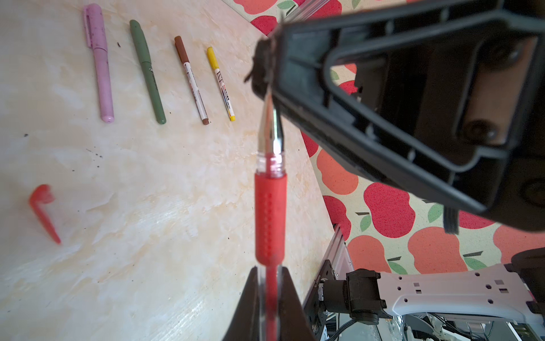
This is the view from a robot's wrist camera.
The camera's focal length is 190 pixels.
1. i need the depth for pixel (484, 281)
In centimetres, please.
29.6 cm.
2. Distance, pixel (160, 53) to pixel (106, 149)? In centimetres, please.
17.2 cm.
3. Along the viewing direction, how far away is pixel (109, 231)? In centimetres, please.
18.6 cm.
